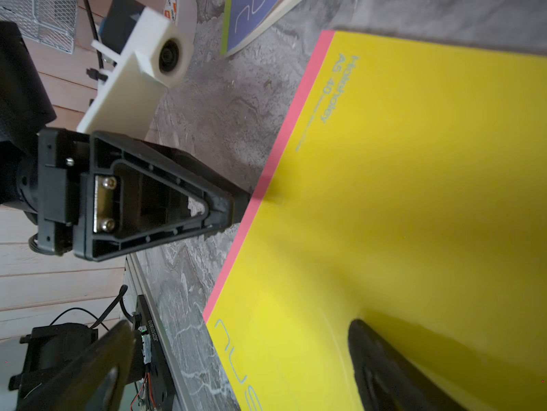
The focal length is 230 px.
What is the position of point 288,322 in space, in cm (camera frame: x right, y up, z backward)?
(0.7, -6.1, -13.3)

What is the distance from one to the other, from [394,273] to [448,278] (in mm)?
16

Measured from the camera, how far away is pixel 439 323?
0.084m

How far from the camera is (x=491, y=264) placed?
76 millimetres

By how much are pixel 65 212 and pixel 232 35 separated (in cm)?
18.0

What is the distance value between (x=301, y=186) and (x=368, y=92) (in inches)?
1.98

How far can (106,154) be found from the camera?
0.108 meters

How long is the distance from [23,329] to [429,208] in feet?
2.474

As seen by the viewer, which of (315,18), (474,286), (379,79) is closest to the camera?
(474,286)

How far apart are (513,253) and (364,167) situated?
5.0 centimetres

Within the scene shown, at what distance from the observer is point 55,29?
1.065ft

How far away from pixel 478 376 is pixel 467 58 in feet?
0.300

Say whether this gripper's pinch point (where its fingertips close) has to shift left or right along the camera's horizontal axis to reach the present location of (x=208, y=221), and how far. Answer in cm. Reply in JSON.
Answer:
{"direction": "left", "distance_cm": 2.3}

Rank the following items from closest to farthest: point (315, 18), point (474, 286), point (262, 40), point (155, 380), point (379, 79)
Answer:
point (474, 286) < point (379, 79) < point (315, 18) < point (262, 40) < point (155, 380)

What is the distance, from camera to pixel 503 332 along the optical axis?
74 millimetres

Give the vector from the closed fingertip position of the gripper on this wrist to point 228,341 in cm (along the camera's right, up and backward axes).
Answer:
(-2.3, -4.8, -8.0)

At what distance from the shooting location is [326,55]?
0.121 meters

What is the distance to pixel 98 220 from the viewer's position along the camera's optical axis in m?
0.107

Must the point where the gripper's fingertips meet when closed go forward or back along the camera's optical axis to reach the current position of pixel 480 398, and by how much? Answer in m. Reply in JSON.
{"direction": "back", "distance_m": 0.018}

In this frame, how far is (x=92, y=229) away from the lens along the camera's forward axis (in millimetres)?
107

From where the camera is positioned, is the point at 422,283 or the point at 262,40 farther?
the point at 262,40

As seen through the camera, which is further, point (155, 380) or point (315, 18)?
point (155, 380)

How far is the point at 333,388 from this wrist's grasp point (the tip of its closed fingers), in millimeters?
51

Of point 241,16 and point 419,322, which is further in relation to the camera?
point 241,16

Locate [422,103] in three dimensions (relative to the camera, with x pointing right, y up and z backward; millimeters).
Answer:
(53, 34, -90)

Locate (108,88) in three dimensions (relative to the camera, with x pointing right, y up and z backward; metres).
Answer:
(-0.097, 0.064, -0.123)

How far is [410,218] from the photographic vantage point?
9.2 centimetres
